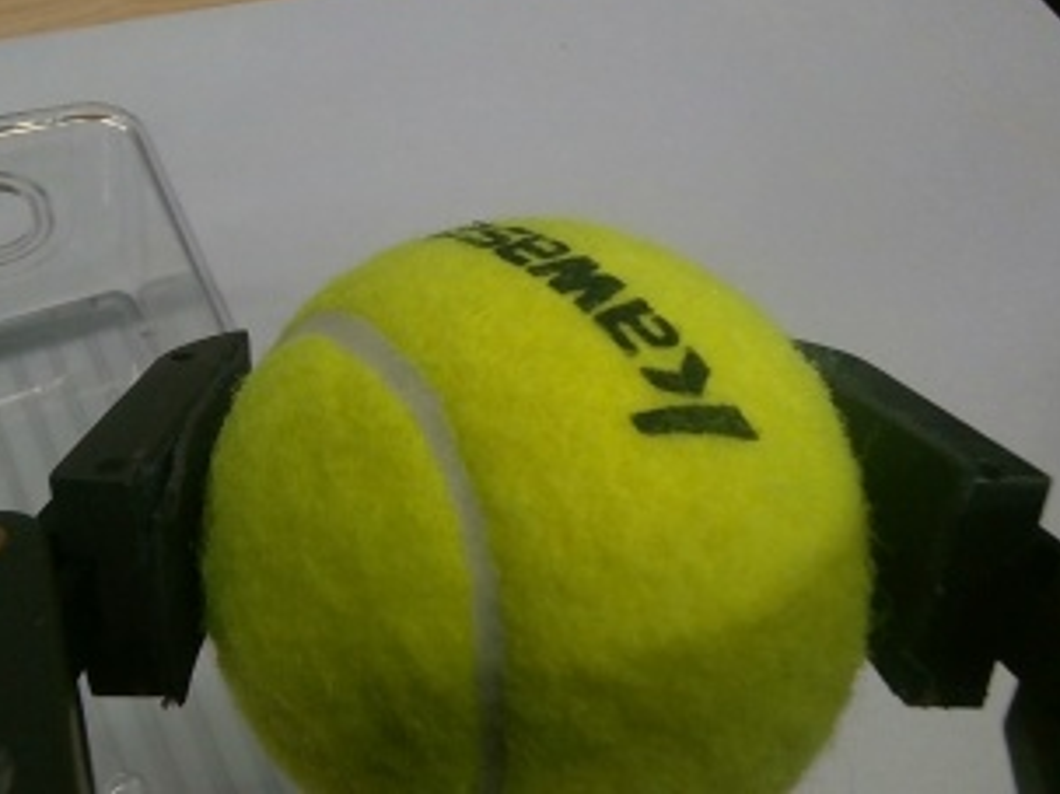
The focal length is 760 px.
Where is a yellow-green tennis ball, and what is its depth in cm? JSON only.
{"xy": [533, 561], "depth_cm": 5.8}
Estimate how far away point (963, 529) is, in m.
0.072
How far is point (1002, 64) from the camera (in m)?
0.428
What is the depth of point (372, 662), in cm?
6.2
